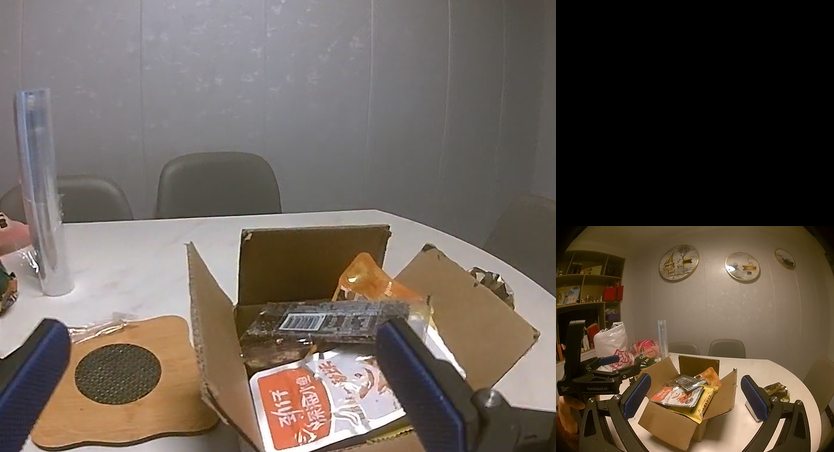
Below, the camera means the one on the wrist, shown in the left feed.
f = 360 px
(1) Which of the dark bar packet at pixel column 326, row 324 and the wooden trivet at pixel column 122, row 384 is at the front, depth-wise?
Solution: the dark bar packet
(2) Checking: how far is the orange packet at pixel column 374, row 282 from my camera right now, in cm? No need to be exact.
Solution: 30 cm
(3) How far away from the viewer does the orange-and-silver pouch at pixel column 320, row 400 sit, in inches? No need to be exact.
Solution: 8 in
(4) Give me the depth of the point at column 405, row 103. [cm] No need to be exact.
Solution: 128 cm
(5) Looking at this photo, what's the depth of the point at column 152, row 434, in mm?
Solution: 272 mm
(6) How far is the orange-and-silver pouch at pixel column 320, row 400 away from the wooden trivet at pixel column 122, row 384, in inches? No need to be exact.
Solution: 9 in
